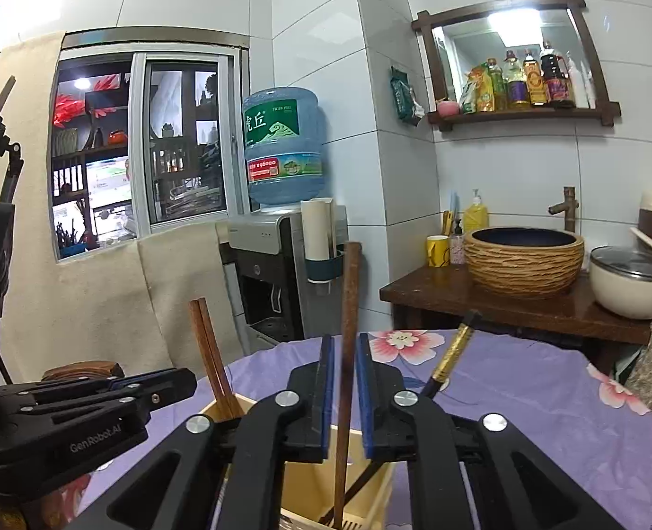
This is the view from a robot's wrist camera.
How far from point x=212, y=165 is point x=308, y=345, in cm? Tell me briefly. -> 84.5 centimetres
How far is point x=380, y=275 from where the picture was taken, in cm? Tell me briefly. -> Approximately 94.0 centimetres.
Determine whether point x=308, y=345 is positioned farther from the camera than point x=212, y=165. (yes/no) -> No.
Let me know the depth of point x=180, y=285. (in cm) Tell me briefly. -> 91.7 centimetres or so.
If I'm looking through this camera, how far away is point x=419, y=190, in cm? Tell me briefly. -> Looks like 99.8 centimetres.
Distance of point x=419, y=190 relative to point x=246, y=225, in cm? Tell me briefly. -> Roughly 61.9 centimetres.
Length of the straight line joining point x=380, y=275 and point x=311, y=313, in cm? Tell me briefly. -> Somewhere around 25.6 centimetres.
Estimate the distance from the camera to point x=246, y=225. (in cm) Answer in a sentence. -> The depth is 89.4 centimetres.
